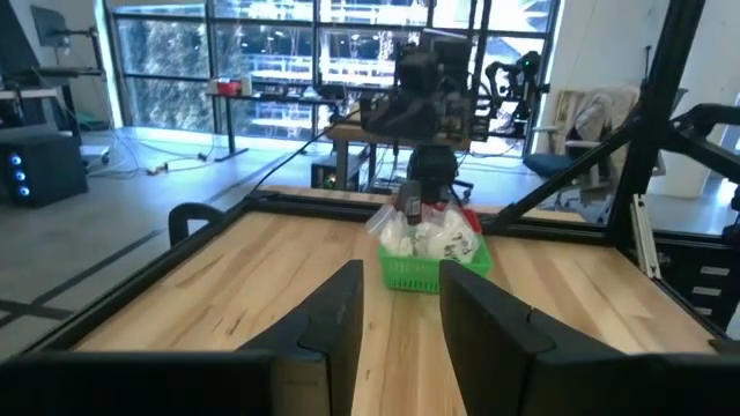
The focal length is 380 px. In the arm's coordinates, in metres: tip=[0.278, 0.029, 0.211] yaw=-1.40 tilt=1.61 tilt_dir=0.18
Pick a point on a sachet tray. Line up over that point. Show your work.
Sachet tray: at (430, 268)
Where the gripper would land: below the image
Offset right in the image: about 0.073 m
Offset up in the image: about 0.356 m
Image right, in the arm's axes = (cos(yaw), sin(yaw)) = (cos(-1.40), sin(-1.40)) = (0.170, -0.985)
Image up, in the arm's axes = (-sin(yaw), cos(yaw)) = (0.985, 0.170)
Move = offset right * image right + offset up * image up = 0.073 * (0.170, -0.985) + 0.356 * (0.985, 0.170) = (0.363, -0.011) m
Target = tip + move = (0.278, 0.029) + (0.363, -0.011) = (0.641, 0.018) m
Length of the move = sqrt(0.363^2 + (-0.011)^2) = 0.363 m
Lined up already (within 0.02 m)? 0.363 >= 0.02, so no
